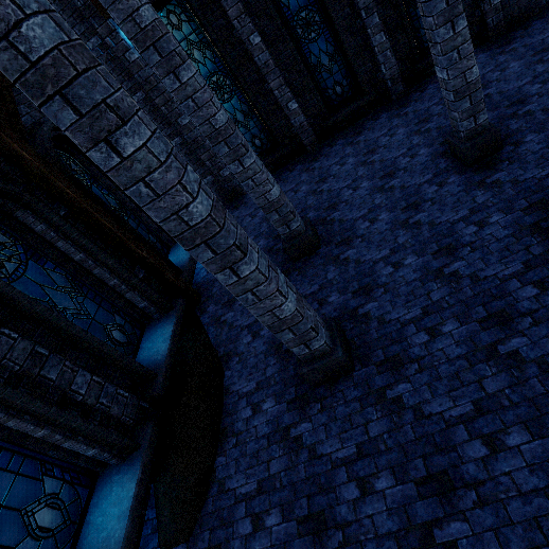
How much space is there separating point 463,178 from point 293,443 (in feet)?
18.2

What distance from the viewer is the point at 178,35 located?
9091 millimetres

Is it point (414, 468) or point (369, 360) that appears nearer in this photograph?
point (414, 468)

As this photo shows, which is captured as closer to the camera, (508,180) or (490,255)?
(490,255)

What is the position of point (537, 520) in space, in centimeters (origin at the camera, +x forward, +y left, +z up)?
(299, -237, -221)

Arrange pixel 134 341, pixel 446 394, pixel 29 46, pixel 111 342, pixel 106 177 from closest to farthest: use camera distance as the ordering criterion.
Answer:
pixel 29 46, pixel 446 394, pixel 111 342, pixel 134 341, pixel 106 177

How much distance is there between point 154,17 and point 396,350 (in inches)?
230

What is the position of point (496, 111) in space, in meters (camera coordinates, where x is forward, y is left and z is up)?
(6.88, -4.86, 3.56)

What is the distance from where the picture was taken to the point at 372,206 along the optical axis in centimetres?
724

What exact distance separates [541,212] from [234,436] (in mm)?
5836

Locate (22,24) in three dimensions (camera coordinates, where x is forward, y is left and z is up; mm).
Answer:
(2320, 1671, 1674)

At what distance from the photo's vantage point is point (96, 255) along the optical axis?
6.82m

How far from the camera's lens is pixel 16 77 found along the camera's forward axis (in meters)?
2.52

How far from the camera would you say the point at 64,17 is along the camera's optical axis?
845 centimetres

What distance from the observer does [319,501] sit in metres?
4.18

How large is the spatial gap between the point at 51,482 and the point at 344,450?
4057 mm

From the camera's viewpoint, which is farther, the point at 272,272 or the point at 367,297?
the point at 367,297

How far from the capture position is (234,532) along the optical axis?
457cm

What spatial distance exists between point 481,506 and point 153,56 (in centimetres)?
688

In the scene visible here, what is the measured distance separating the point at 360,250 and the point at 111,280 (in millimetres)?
5014

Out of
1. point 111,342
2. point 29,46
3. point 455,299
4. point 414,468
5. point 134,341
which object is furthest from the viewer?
point 134,341

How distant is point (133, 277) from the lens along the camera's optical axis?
23.8ft

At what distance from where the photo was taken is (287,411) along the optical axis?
5.23 meters
